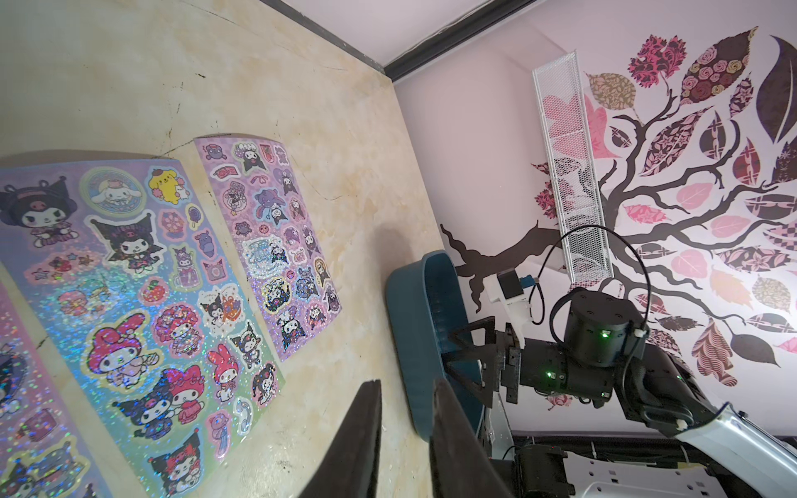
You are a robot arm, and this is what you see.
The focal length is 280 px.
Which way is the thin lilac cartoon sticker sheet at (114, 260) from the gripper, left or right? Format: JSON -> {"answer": "left"}
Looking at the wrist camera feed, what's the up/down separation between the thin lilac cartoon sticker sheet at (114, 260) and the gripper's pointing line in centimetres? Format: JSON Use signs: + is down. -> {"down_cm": -1.4}
